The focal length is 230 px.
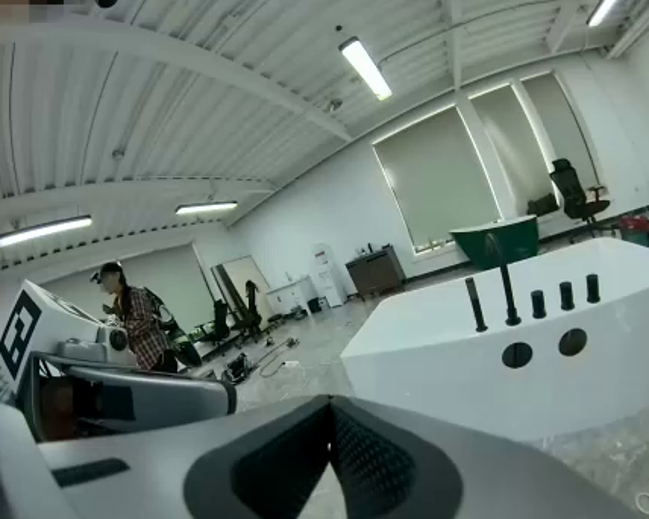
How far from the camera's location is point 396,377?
2.837 feet

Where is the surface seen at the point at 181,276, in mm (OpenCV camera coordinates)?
(-3371, 367, 4842)

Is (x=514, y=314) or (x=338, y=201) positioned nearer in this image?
(x=514, y=314)

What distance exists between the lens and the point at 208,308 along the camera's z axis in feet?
16.755

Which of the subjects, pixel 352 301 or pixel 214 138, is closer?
pixel 214 138

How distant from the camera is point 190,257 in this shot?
514.9 cm

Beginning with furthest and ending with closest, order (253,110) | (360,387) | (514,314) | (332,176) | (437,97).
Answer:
(332,176) → (437,97) → (253,110) → (360,387) → (514,314)

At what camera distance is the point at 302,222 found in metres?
4.960

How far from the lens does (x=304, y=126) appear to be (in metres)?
3.296

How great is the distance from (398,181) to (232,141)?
2.839 metres

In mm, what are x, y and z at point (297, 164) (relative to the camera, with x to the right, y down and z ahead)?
(-537, -1923, 4452)

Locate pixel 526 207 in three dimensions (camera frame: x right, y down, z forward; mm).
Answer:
(3325, -929, 2985)

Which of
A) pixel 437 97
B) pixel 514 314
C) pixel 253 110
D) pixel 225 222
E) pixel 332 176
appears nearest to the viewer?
pixel 514 314

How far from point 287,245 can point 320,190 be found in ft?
4.909

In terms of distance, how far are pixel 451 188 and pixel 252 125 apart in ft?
10.840

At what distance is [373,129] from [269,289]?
173.65 inches

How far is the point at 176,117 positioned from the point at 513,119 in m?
4.762

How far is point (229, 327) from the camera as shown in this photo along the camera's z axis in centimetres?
483.0

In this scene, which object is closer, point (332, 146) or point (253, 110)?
point (253, 110)

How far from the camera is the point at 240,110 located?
2353 millimetres

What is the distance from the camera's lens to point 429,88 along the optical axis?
3054 millimetres

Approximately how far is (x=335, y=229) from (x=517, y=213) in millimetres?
3369

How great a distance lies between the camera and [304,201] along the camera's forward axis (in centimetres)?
483.6
